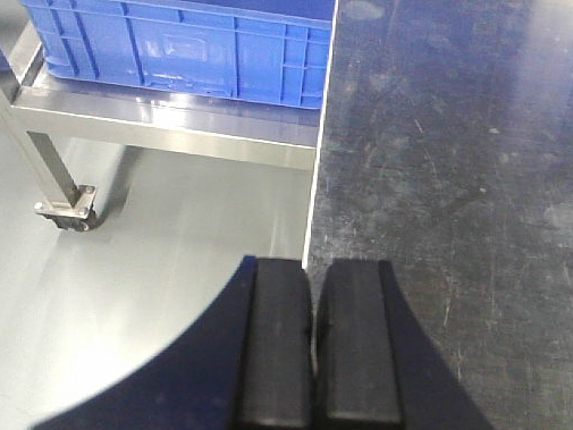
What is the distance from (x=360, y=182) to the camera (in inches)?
11.29

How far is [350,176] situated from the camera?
0.288 m

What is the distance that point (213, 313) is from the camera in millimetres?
99

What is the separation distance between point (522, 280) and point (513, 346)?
0.107 ft

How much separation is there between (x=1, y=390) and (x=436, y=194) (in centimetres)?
100.8

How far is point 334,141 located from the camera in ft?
0.979

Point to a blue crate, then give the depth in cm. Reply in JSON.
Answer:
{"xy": [178, 14], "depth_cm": 68.7}

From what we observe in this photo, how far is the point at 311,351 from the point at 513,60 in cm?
29.8

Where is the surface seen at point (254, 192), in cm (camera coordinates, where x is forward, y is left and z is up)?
(127.7, 7.2, 5.2)

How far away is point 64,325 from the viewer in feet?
3.647

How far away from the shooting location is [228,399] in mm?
74

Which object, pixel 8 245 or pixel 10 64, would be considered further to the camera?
pixel 8 245

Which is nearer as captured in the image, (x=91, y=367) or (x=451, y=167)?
(x=451, y=167)

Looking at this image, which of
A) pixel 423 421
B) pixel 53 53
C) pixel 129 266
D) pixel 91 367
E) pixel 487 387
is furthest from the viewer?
pixel 129 266

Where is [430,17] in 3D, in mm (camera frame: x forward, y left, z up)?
(351, -92, 126)

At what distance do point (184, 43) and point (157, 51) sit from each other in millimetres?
47

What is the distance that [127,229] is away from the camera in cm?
121.8

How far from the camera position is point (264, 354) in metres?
0.093
